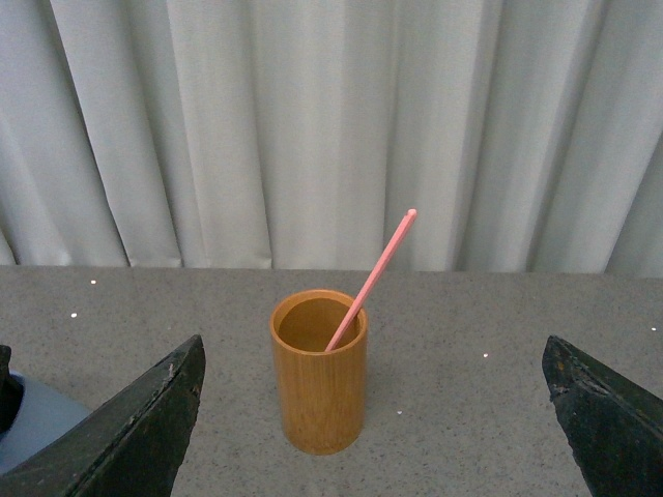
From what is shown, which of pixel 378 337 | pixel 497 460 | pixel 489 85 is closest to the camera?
pixel 497 460

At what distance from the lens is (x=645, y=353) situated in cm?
48.5

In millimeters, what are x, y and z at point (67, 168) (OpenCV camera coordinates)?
(-361, -117, 560)

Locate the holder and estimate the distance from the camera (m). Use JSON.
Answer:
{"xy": [319, 378], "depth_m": 0.326}

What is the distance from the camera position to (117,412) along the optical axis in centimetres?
7.2

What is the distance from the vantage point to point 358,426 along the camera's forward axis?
384mm

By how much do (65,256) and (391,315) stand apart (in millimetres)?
518

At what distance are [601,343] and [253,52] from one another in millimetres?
559

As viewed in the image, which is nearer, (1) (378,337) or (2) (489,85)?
(1) (378,337)

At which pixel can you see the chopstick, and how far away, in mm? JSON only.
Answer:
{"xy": [373, 278], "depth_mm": 340}

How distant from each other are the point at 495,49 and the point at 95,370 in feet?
2.066

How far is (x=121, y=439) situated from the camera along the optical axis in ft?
0.219

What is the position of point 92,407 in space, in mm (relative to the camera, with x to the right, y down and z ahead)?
(-247, 159, 422)

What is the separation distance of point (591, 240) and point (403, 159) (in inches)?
12.35

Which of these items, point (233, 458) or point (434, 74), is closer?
point (233, 458)

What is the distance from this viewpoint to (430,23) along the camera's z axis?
49.3 centimetres

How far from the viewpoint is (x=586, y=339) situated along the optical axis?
505 mm

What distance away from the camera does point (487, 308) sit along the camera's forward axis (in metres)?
0.559

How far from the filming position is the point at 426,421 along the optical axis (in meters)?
0.405
